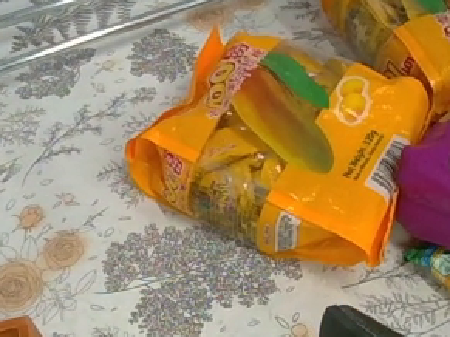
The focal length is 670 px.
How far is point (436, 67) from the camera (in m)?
0.43
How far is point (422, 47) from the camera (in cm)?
44.1
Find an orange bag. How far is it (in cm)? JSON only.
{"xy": [269, 158], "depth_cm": 39.4}
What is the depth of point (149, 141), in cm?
42.2
